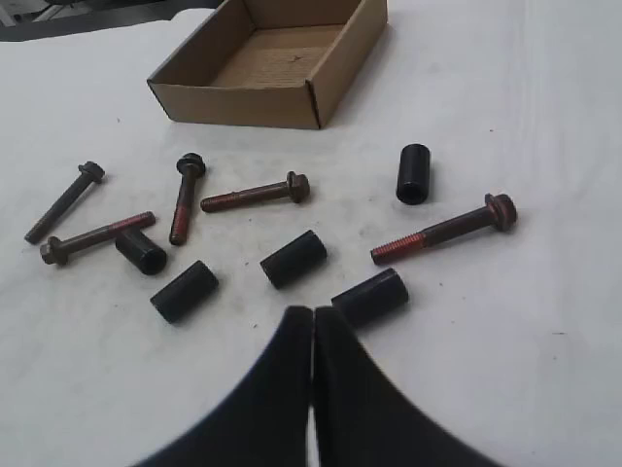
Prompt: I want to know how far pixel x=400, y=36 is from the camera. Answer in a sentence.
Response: It's 40.7 cm away.

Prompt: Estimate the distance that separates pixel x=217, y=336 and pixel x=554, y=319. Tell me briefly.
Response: About 16.1 cm, straight-line.

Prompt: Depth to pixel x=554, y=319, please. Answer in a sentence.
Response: It's about 20.7 cm away.

